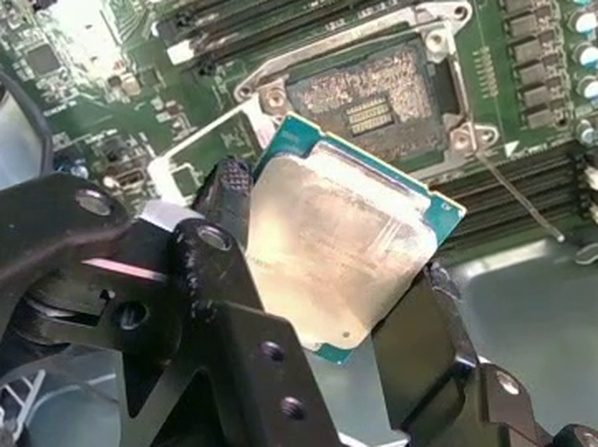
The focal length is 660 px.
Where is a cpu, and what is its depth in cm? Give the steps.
Position in the image: (337, 234)
Endpoints: (251, 201), (406, 289)
Span in pixels = sqrt((406 - 251)^2 + (289 - 201)^2) = 178 px
Real span: about 4.1 cm
Depth = focal length * real span / span in pixels = 660 * 4.1 / 178 = 15.2 cm
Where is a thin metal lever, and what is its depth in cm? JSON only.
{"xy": [534, 211], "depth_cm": 31.1}
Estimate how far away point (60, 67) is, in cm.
27.9
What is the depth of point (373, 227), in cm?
14.0
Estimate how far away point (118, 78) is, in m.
0.281
